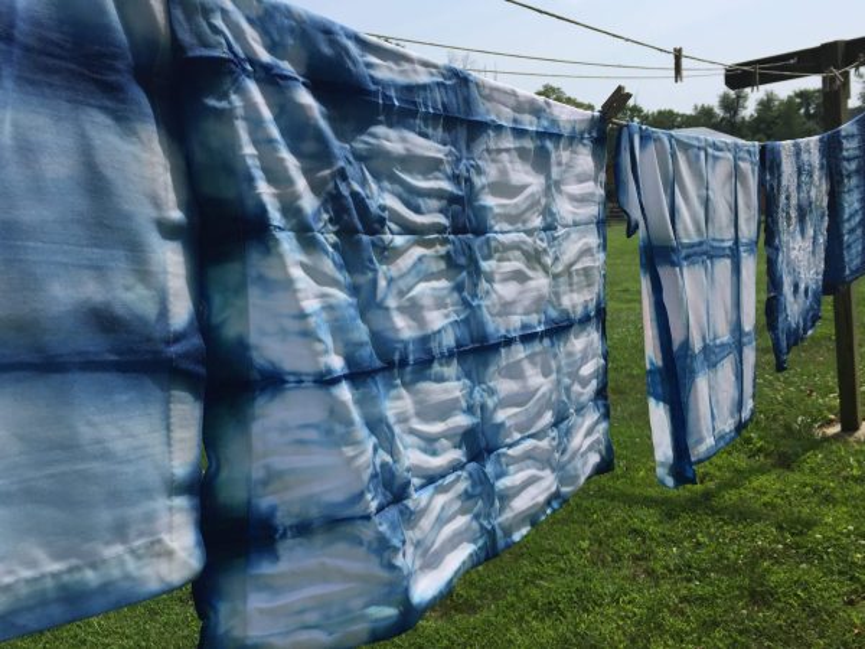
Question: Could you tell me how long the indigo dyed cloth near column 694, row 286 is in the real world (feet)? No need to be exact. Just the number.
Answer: 4

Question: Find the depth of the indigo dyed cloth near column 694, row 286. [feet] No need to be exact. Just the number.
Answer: 13

